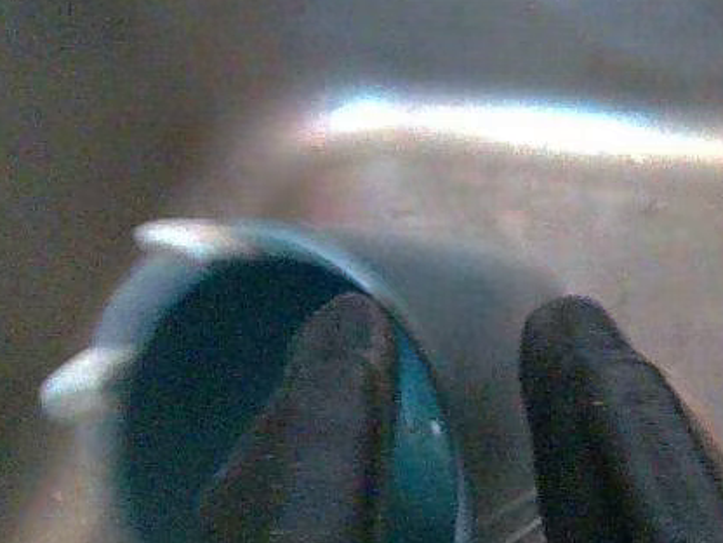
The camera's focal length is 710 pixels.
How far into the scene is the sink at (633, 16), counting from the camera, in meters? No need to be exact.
~0.23 m
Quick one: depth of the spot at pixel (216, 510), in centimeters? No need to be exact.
~6 cm
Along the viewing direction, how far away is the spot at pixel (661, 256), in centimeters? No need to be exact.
~25 cm
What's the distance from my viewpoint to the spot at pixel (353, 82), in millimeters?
~286 mm
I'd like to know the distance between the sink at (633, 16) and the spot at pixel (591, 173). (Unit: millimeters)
~61 mm
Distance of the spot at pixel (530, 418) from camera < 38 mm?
no
